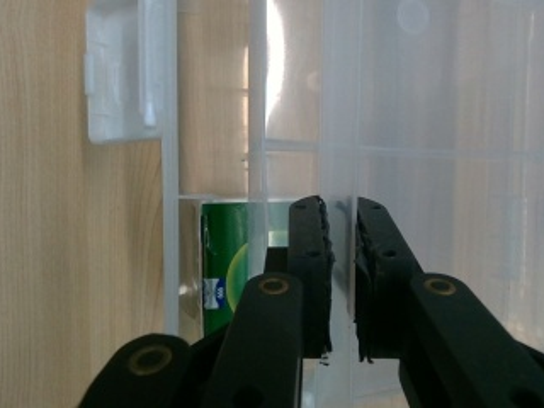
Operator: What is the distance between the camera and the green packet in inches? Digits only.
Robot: 7.2
